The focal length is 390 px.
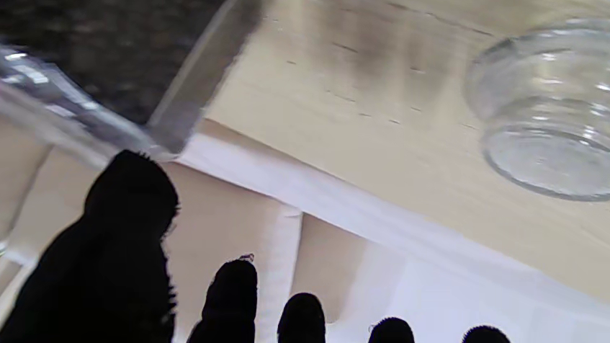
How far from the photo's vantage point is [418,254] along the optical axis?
0.480 meters

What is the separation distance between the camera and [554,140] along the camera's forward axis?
0.158m

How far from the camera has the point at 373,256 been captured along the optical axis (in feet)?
1.583

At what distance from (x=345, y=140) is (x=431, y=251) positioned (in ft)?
0.630

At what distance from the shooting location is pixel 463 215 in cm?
43.3

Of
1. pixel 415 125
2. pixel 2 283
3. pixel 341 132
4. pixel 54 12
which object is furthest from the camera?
pixel 2 283

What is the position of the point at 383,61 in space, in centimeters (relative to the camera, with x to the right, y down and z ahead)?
(5.0, -6.9, 25.2)

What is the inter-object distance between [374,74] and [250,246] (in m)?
0.301

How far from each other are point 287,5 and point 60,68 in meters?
0.143

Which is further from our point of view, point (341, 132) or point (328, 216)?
point (328, 216)

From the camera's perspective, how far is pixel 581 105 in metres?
0.153

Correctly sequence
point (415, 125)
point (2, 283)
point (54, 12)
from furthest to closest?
point (2, 283), point (415, 125), point (54, 12)

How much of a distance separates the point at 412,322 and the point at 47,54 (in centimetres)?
43.3

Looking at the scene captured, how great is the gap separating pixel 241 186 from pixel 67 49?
0.393 metres

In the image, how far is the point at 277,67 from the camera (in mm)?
329

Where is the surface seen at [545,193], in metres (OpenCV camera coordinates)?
(0.116, 0.011, 0.191)

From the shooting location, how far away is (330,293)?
18.39 inches

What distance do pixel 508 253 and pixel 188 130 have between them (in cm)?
41.6

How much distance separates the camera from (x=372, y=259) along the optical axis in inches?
18.93

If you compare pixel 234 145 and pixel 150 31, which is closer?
pixel 150 31

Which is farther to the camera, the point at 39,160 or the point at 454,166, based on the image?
the point at 39,160

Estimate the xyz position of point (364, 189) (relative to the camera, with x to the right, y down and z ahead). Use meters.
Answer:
(0.078, 0.023, 0.516)

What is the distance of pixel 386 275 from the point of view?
473mm
